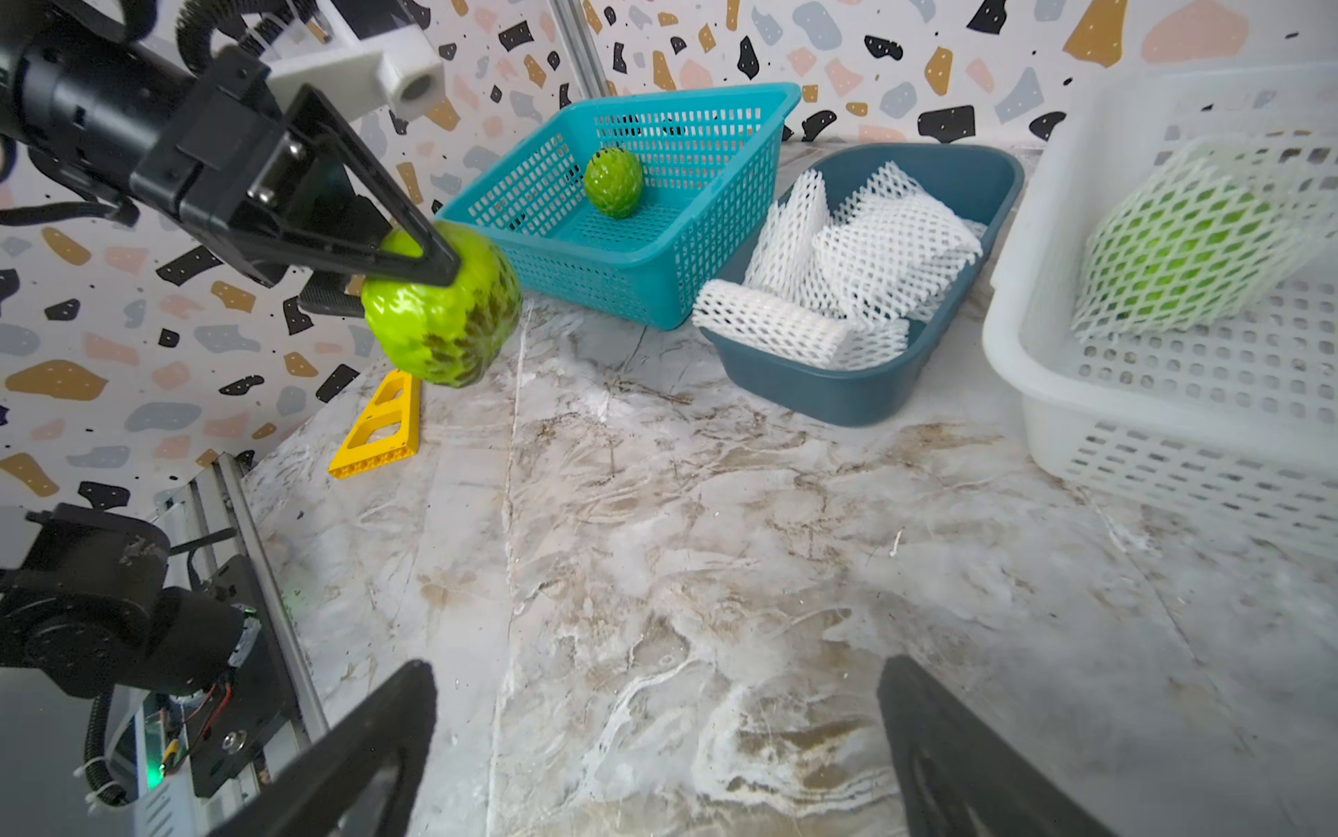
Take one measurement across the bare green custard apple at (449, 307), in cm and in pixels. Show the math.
Actual size ≈ 7.1 cm
Edge pixels: (388, 356), (508, 261)
Size in the image = √((508 − 388)² + (356 − 261)²) = 153 px
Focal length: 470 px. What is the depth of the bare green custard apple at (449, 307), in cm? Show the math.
Depth = focal length × actual size / size in the image = 470 × 7.1 / 153 = 21.8 cm
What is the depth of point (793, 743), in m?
0.233
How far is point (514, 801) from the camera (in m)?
0.258
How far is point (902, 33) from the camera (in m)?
0.474
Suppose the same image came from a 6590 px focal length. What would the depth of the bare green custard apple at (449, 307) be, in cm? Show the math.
Depth = focal length × actual size / size in the image = 6590 × 7.1 / 153 = 305.8 cm
